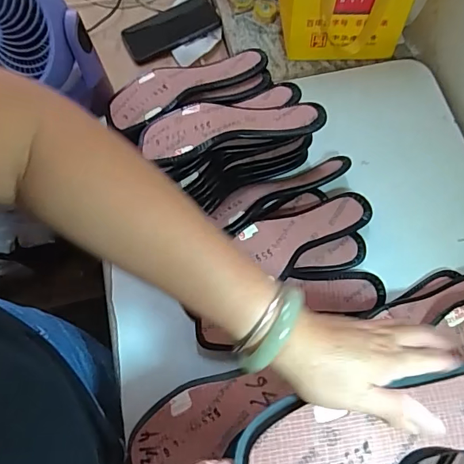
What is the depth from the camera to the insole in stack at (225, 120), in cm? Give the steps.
Edges: (140, 144), (323, 109)
Physical span across the line of sight ~ 22.3 cm
Apparent span = sqrt((323 - 140)**2 + (144 - 109)**2) = 186 px
Focal length ~ 440 px
Depth = focal length * physical span / apparent span = 440 * 22.3 / 186 = 52.8 cm
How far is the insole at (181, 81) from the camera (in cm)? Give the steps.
Edges: (108, 118), (261, 52)
Physical span across the line of sight ~ 21.7 cm
Apparent span = sqrt((261 - 108)**2 + (118 - 52)**2) = 167 px
Depth = focal length * physical span / apparent span = 440 * 21.7 / 167 = 57.2 cm
